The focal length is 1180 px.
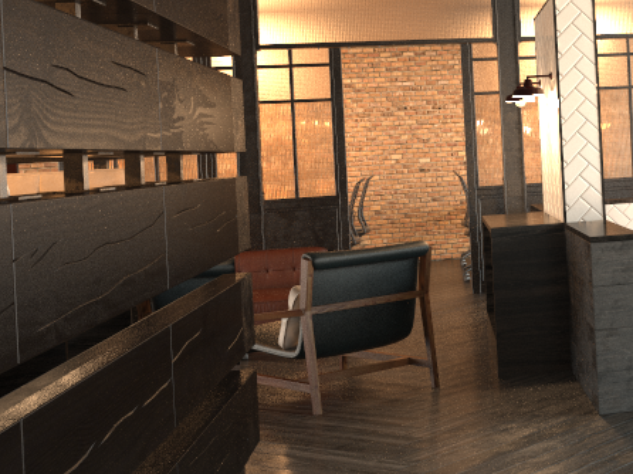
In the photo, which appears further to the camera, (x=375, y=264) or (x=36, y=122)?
(x=375, y=264)

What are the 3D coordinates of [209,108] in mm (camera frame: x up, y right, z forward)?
(441, -341, 4383)

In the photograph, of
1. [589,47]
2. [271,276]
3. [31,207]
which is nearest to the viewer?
[31,207]

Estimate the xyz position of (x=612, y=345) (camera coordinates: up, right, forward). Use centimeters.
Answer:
(-52, 131, 542)

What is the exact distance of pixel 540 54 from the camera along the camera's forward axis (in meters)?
7.50

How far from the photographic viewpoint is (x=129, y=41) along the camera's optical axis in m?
3.33

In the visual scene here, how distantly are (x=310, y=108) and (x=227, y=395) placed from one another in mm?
6297

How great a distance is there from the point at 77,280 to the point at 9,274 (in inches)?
15.9

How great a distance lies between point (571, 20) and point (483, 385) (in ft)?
6.71

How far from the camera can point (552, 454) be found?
4871 mm

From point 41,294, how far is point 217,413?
182 centimetres

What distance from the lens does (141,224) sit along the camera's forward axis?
3386 millimetres

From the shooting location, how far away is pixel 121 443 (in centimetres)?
313

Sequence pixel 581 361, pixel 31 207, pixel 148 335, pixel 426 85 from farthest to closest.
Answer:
pixel 426 85 > pixel 581 361 > pixel 148 335 > pixel 31 207

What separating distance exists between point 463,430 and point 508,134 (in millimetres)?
4443

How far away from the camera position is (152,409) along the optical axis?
3439 mm

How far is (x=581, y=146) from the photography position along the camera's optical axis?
6523 mm

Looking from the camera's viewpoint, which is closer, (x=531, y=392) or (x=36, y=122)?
(x=36, y=122)

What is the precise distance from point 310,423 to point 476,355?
1.68 metres

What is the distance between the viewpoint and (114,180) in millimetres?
4699

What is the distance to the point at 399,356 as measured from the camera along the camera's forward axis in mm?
6867

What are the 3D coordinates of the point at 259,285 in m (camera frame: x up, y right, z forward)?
(-0.34, -0.36, 9.05)

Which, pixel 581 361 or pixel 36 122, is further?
pixel 581 361
